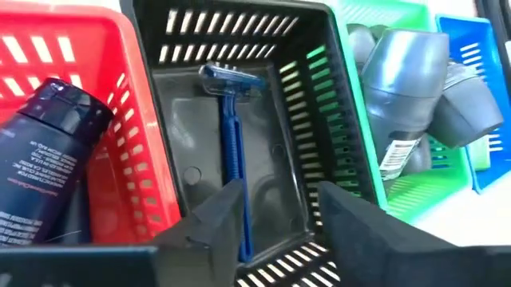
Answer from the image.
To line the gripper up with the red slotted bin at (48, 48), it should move 8.7 centimetres to the left and 5.7 centimetres up.
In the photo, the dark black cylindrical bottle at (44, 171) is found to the left of the gripper.
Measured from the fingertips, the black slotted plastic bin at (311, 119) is 7.8 centimetres away.
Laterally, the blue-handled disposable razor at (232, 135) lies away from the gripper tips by 2.6 centimetres to the left.
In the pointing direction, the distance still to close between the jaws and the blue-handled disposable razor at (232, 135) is 5.7 centimetres.
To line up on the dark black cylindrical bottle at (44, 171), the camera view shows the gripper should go up.
